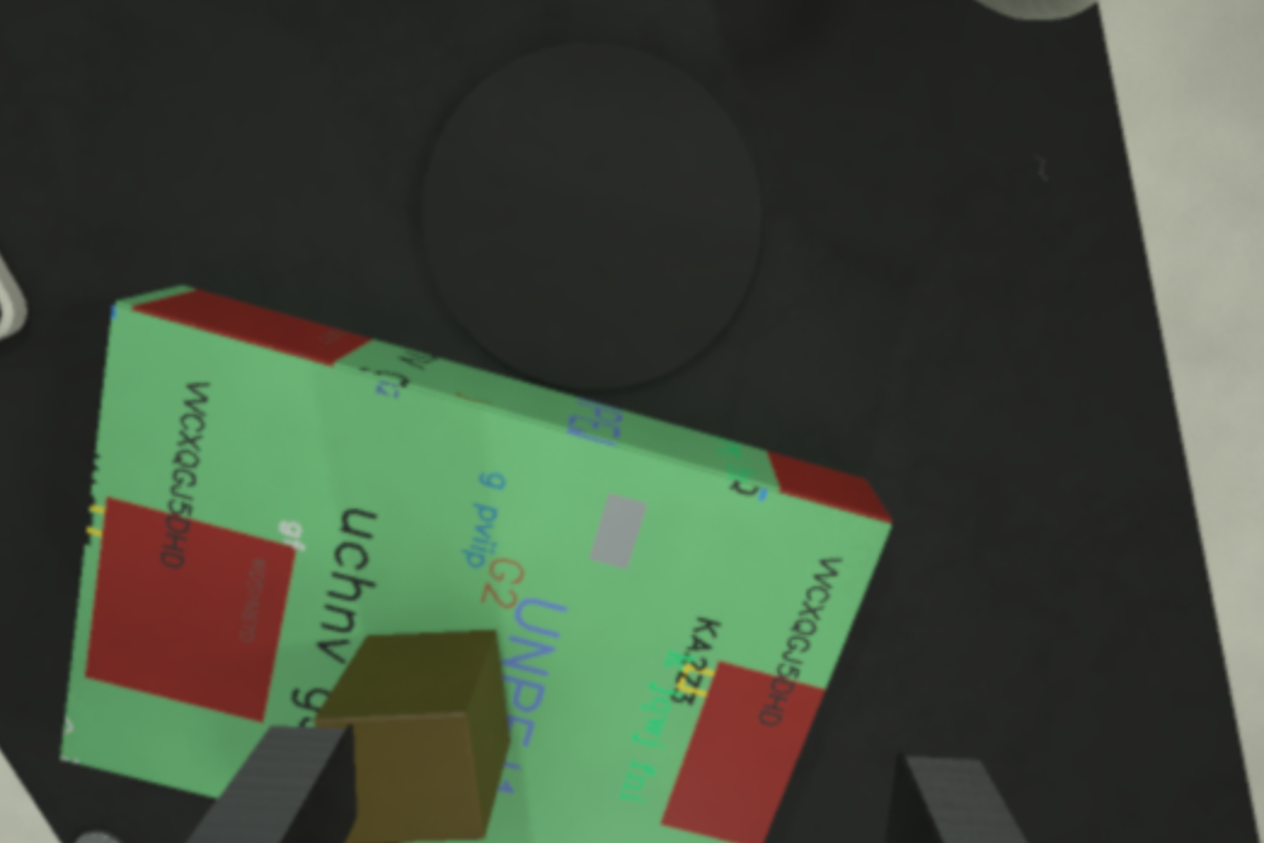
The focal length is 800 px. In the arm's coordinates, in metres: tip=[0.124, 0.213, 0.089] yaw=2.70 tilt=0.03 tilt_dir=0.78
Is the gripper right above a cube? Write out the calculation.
Cube: pixel (422, 735)
Going straight down, the gripper lands at: (641, 508)
Gap right in the image ≈ -0.050 m
Gap up in the image ≈ -0.047 m
Image right, in the arm's axes = (cos(yaw), sin(yaw)) = (cos(2.70), sin(2.70)) = (-0.904, 0.427)
Image up, in the arm's axes = (-sin(yaw), cos(yaw)) = (-0.427, -0.904)
Move = gap right × image right + gap up × image up = -0.050 × (-0.904, 0.427) + (-0.047) × (-0.427, -0.904) = (0.065, 0.021) m
Target = tip + move = (0.124, 0.213) + (0.065, 0.021) = (0.189, 0.234) m
Length of the move = √(0.065² + 0.021²) = 0.068 m
Lined up (within 0.02 m)? 0.068 ≥ 0.02, so no
